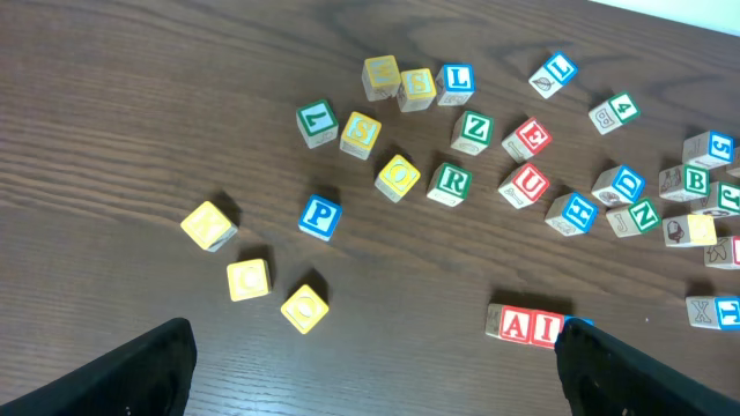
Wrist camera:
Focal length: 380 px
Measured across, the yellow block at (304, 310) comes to 0.030 m.
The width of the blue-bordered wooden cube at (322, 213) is 0.029 m.
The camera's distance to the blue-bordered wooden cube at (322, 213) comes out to 0.328 m.
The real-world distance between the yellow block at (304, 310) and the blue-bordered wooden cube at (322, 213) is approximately 0.083 m.
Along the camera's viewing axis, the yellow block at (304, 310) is 0.311 m out.
